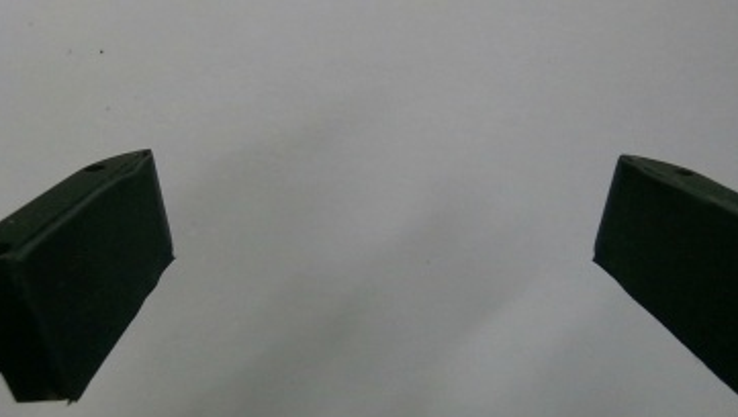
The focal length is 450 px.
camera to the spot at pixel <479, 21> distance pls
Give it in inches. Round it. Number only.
9
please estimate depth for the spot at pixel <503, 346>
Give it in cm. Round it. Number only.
15
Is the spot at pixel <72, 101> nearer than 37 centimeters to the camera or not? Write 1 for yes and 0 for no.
1
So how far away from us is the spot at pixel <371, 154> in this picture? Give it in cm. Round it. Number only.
19
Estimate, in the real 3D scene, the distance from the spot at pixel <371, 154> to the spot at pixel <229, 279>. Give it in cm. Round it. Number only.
8
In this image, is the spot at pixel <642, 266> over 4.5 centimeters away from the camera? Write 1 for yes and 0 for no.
1
